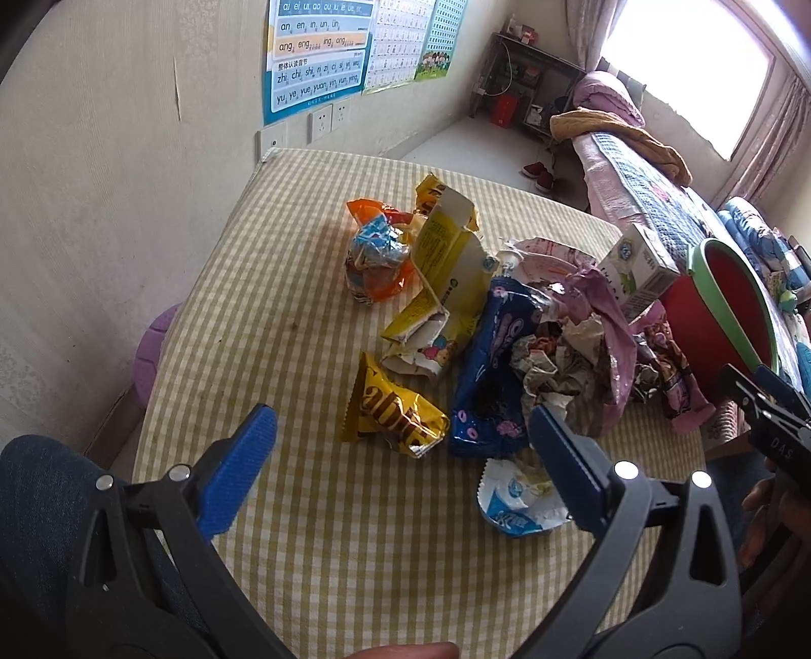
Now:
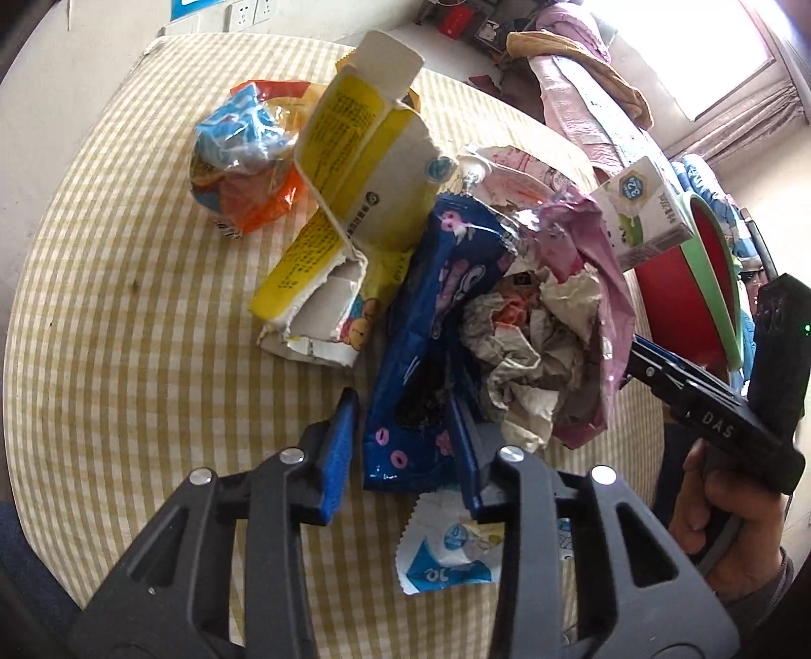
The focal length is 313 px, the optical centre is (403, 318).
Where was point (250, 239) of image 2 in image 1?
[373, 305]
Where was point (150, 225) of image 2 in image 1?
[302, 291]
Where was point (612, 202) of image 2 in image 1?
[614, 265]
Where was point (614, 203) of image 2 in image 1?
[616, 265]
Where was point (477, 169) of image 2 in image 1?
[512, 259]
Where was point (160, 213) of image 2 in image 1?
[309, 284]
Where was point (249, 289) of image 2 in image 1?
[373, 334]
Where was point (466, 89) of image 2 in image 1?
[512, 192]
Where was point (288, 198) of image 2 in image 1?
[400, 282]
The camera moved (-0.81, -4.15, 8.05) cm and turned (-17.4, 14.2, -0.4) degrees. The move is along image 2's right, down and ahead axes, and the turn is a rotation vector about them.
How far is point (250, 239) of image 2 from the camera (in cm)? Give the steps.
Match in image 1: (373, 305)
Lens distortion: too large to triangulate
Depth by eye ≈ 13.1 cm
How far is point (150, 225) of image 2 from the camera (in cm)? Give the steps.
Match in image 1: (302, 291)
Lens distortion: too large to triangulate
Depth by eye ≈ 10.9 cm
